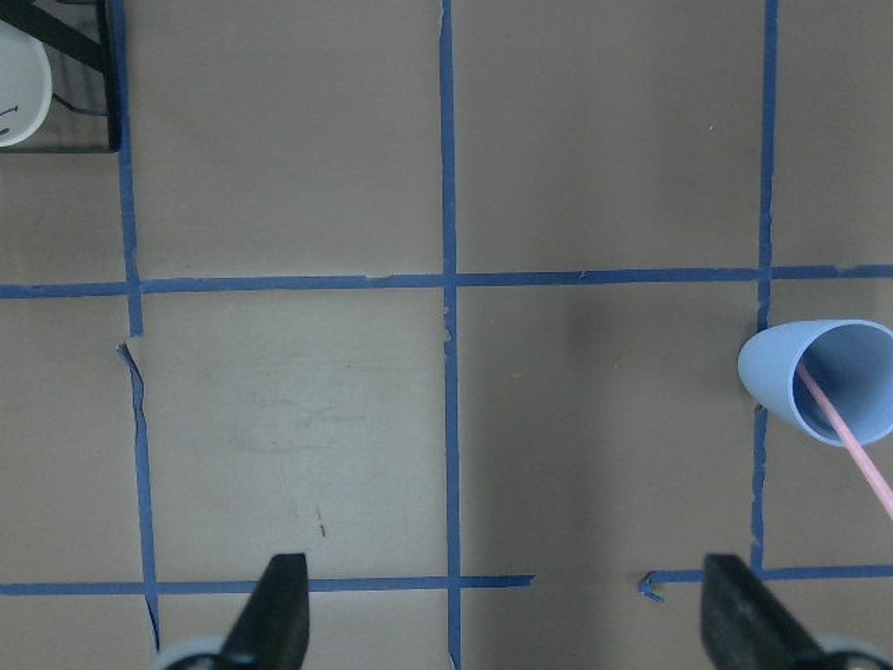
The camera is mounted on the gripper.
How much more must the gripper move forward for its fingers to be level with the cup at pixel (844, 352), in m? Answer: 0.296
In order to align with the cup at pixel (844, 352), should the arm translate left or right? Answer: right
